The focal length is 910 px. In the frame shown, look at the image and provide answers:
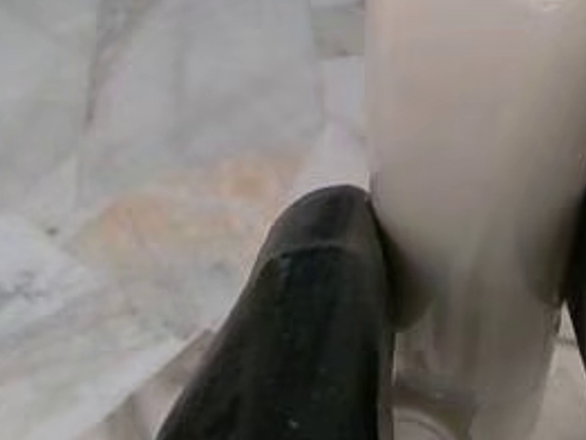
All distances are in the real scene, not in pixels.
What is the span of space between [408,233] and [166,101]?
117.2 cm

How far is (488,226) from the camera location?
8.1 centimetres

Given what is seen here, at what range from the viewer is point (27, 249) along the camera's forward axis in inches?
42.58

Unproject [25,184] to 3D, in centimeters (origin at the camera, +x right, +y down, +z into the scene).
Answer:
(-32.5, -4.4, 115.4)

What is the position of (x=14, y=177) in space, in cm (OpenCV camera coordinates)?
(-34.1, -5.2, 116.1)

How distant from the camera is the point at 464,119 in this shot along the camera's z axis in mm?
74

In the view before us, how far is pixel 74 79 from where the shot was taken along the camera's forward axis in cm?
128.0

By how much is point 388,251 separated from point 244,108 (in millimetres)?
1135

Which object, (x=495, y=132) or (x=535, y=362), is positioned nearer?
(x=495, y=132)

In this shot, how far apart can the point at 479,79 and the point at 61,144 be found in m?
1.17

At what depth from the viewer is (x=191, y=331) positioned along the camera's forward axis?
0.98 m

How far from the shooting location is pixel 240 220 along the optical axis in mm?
1083

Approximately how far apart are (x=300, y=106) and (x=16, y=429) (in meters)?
0.54

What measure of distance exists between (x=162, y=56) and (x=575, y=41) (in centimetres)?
126.1

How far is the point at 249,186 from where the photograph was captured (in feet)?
3.67

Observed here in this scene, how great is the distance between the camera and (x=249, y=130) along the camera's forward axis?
1181 millimetres

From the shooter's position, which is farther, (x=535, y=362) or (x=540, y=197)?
(x=535, y=362)

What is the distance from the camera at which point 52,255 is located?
1073mm

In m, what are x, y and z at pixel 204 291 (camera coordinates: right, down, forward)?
(-0.095, 0.079, 1.019)
